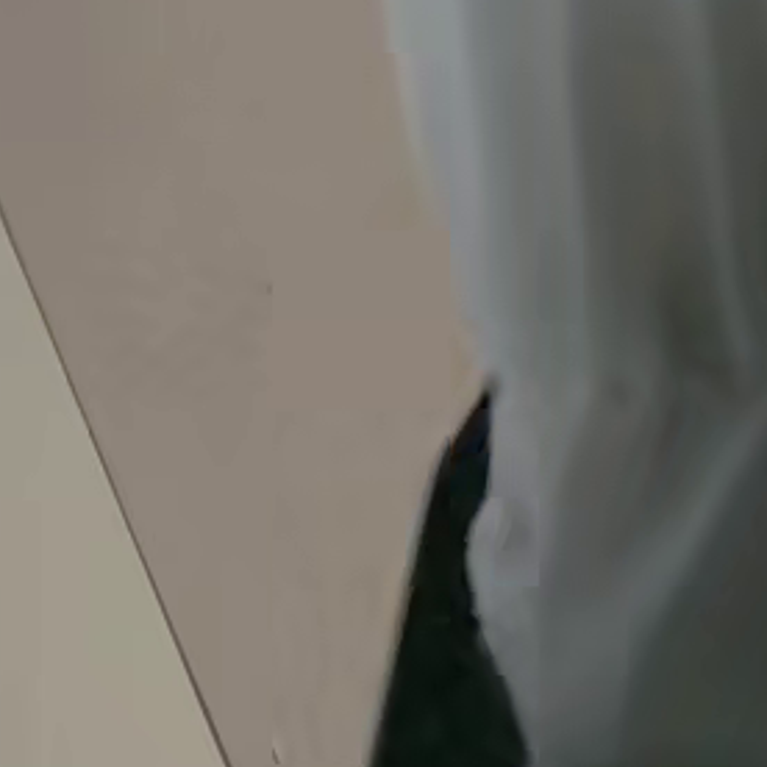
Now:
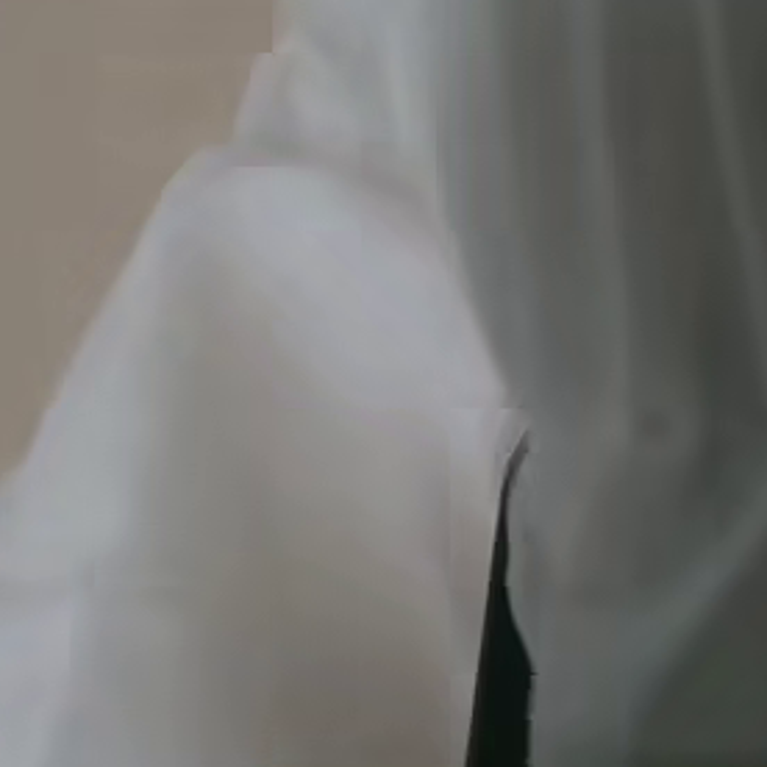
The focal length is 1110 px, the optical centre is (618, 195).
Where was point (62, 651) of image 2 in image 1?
out of view
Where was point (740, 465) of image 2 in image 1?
on the gripper
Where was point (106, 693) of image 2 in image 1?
out of view
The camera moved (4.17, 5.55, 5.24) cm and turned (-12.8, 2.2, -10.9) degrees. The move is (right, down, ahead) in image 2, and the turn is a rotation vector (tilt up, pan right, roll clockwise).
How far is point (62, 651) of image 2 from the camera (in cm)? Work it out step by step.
Same point in image 1: out of view, so can't triangulate
Depth ≈ 14.9 cm
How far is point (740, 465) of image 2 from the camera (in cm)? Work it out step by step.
Same point in image 1: it moves with the camera, so can't triangulate
Depth ≈ 6.0 cm
